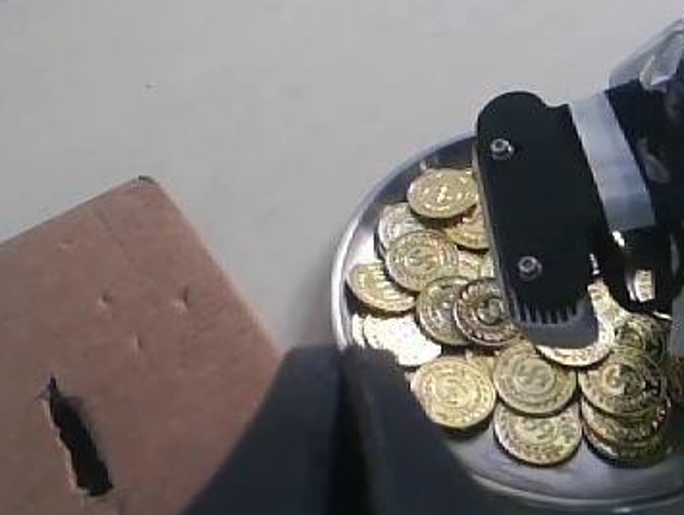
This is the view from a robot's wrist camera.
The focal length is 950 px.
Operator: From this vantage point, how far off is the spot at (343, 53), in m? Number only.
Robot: 0.561
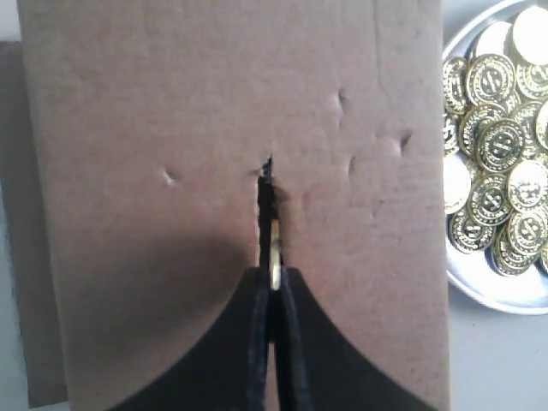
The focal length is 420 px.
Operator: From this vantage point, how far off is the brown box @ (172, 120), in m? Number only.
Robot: 0.130
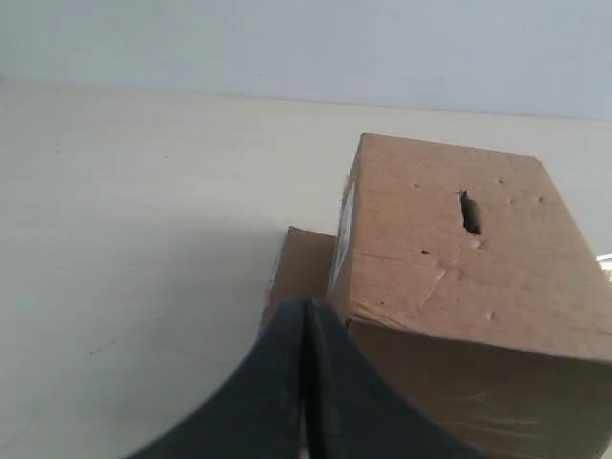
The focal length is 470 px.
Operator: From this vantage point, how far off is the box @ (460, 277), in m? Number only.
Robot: 0.235
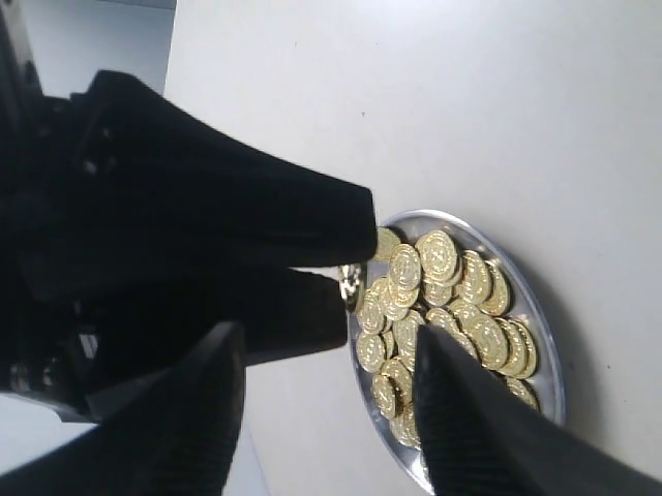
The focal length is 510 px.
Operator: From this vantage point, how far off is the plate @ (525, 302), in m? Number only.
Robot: 0.297
